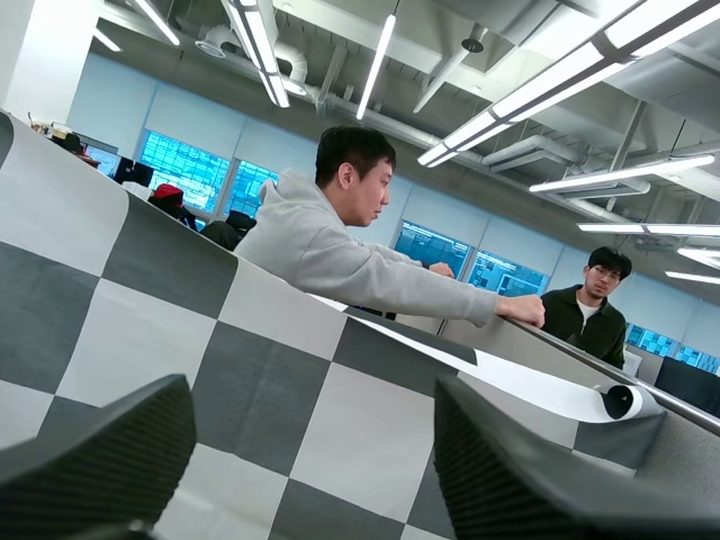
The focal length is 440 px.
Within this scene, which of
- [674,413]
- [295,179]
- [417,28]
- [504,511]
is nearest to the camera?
[504,511]

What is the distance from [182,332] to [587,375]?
0.570 m

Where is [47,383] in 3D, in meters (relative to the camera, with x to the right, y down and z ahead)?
(-0.393, 0.135, 0.538)

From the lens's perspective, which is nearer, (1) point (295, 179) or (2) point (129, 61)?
(1) point (295, 179)

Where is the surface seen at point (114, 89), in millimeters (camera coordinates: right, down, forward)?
(-3000, -2239, 5215)

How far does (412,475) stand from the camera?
537 mm

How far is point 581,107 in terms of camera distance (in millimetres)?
3451

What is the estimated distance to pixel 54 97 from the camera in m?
4.369

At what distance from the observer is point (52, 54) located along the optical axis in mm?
4217

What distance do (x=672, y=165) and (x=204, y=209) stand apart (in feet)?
15.439

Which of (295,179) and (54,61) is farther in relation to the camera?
(54,61)

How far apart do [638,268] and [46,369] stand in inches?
257.20

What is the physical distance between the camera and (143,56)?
16.732ft

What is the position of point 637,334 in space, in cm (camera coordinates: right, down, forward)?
(365.4, 80.0, 575.0)

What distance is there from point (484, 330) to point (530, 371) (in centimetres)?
55.8

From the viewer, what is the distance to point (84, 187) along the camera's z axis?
54.9 centimetres

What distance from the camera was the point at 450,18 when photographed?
318.3cm

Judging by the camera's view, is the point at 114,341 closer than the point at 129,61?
Yes

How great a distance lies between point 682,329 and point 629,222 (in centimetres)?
197.7

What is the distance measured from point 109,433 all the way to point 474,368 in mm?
415

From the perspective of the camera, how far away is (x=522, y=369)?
47.6 cm

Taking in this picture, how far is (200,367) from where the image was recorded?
1.799 feet

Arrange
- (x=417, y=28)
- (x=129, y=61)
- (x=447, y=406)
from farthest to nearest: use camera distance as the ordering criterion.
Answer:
(x=129, y=61)
(x=417, y=28)
(x=447, y=406)
